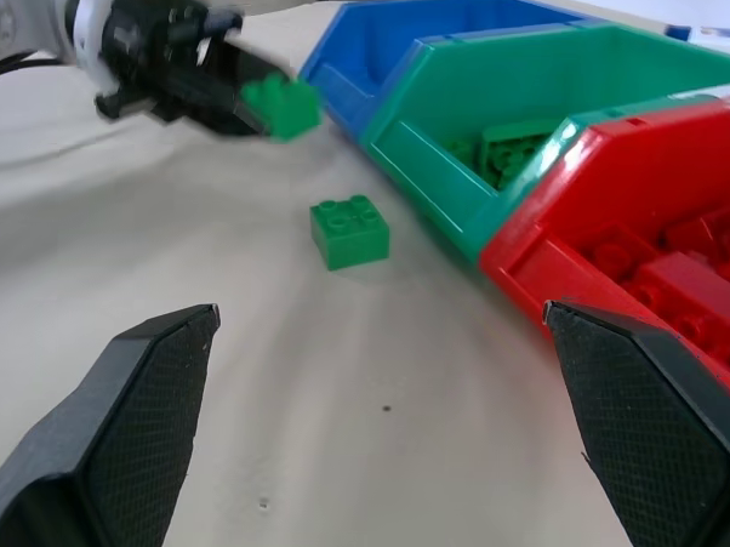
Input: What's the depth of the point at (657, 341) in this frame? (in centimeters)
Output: 7.5 centimeters
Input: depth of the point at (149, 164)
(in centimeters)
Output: 32.8 centimeters
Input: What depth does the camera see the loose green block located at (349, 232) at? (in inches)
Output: 9.1 inches
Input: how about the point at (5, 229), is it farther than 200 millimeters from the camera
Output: yes
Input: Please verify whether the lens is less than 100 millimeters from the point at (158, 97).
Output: no
